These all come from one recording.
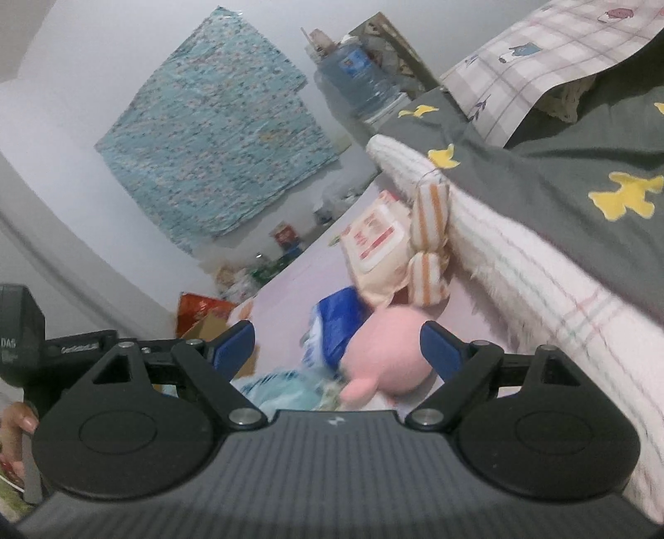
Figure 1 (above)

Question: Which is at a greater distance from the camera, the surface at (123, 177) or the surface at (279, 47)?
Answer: surface at (123, 177)

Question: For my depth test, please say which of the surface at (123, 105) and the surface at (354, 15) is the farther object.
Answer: surface at (123, 105)

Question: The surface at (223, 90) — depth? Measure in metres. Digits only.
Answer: 1.48

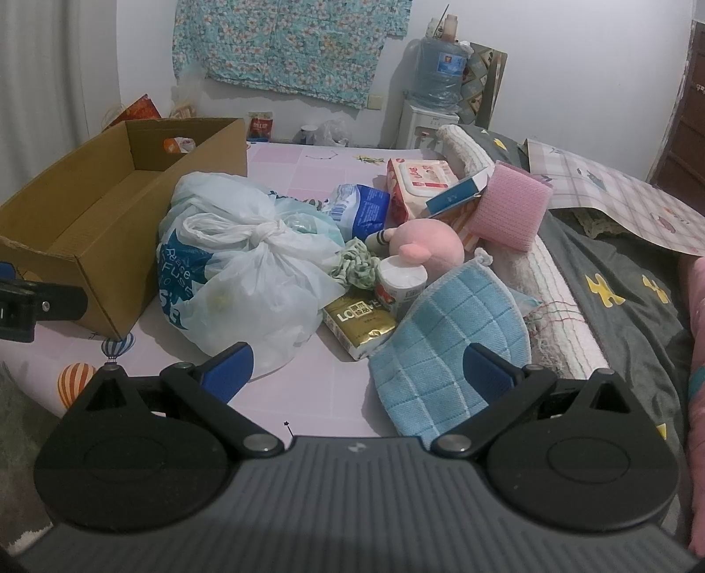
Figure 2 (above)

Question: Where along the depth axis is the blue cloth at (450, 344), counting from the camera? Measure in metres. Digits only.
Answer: 0.26

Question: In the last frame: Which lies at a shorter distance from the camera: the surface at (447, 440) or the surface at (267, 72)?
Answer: surface at (447, 440)

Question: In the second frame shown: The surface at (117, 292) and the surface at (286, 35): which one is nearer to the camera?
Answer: surface at (117, 292)

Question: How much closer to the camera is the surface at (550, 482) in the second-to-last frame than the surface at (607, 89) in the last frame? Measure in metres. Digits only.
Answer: 1.34

